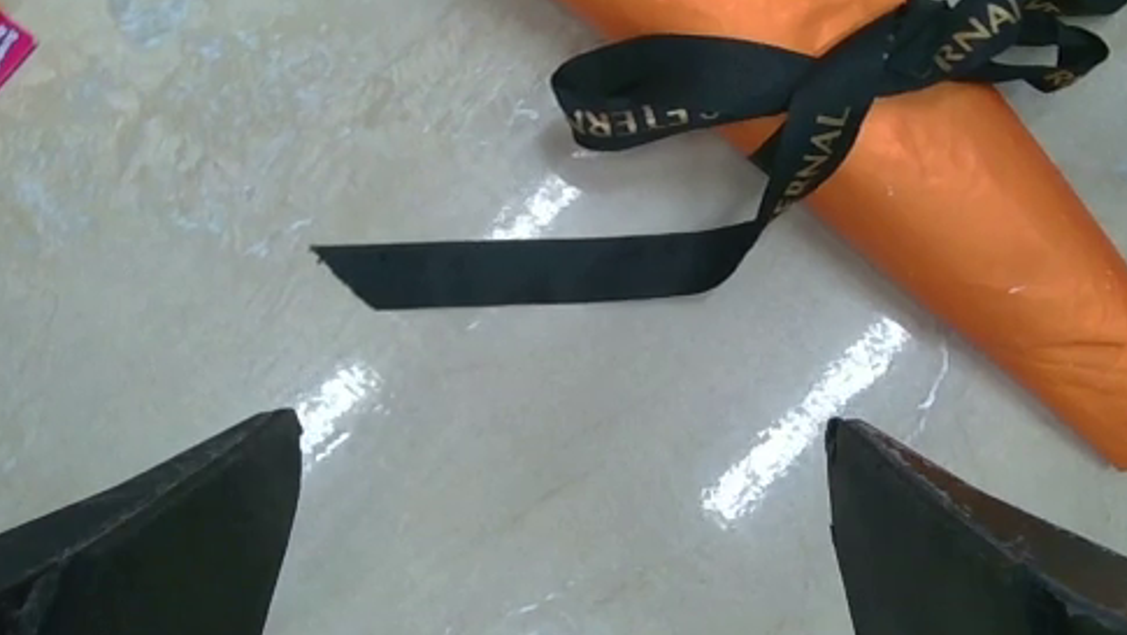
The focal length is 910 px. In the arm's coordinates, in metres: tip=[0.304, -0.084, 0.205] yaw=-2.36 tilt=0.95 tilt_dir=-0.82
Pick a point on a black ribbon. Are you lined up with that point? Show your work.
Black ribbon: at (649, 89)
Where the gripper would land if it went straight down: (554, 403)
Gap right in the image ~ 0.029 m
Gap up in the image ~ 0.103 m
Image right, in the arm's axes = (cos(yaw), sin(yaw)) = (cos(-2.36), sin(-2.36)) = (-0.710, -0.704)
Image up, in the arm's axes = (-sin(yaw), cos(yaw)) = (0.704, -0.710)
Move = gap right * image right + gap up * image up = 0.029 * (-0.710, -0.704) + 0.103 * (0.704, -0.710) = (0.052, -0.094) m
Target = tip + move = (0.304, -0.084) + (0.052, -0.094) = (0.356, -0.178) m
Distance to move = sqrt(0.052**2 + (-0.094)**2) = 0.107 m
Lined up (within 0.02 m)? 0.107 >= 0.02, so no
